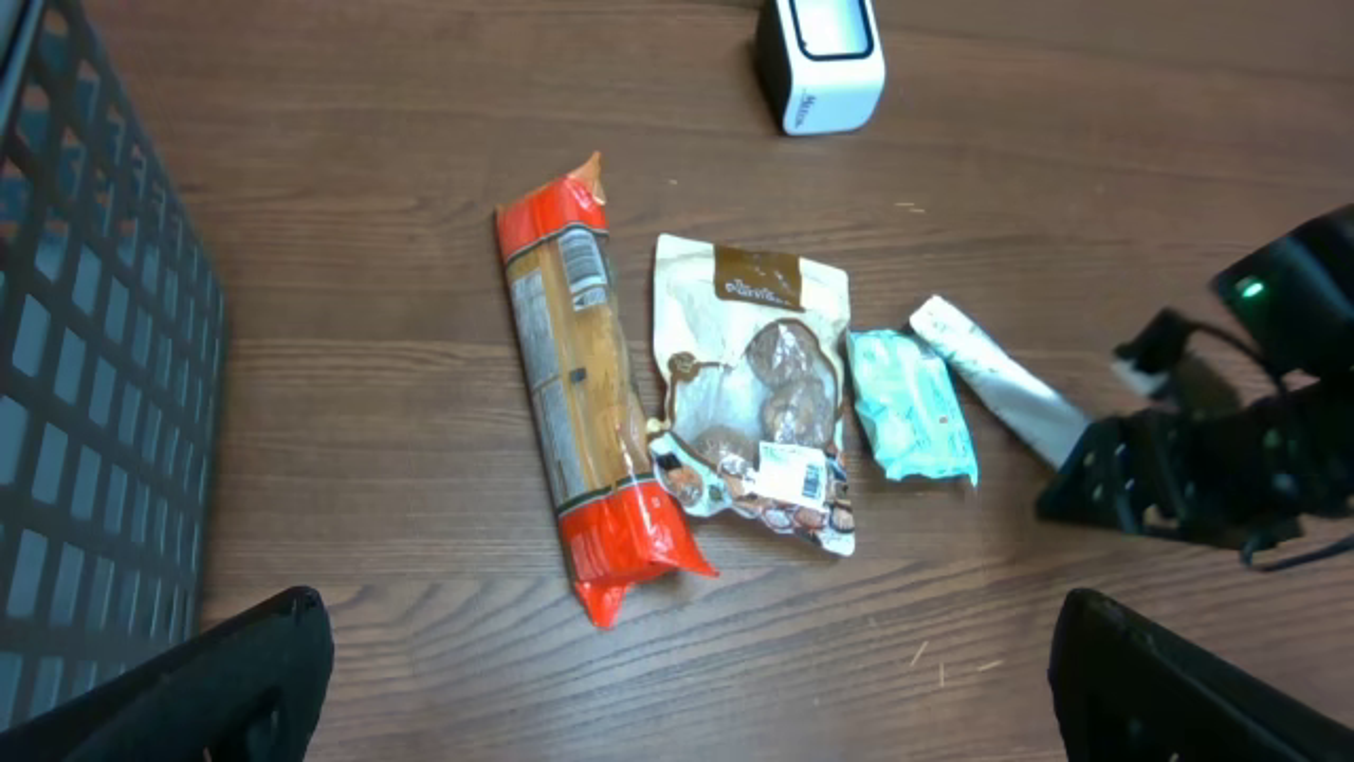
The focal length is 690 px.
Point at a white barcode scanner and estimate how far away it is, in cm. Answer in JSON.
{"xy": [819, 53], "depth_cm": 56.2}
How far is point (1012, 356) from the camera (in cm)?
55.7
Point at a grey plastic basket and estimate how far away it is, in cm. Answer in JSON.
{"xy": [111, 288], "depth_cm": 26.8}
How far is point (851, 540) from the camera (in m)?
0.445
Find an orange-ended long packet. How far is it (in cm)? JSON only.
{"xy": [623, 521], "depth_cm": 39.0}
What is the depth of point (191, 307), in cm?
35.7
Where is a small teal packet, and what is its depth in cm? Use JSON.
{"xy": [910, 413], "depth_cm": 48.5}
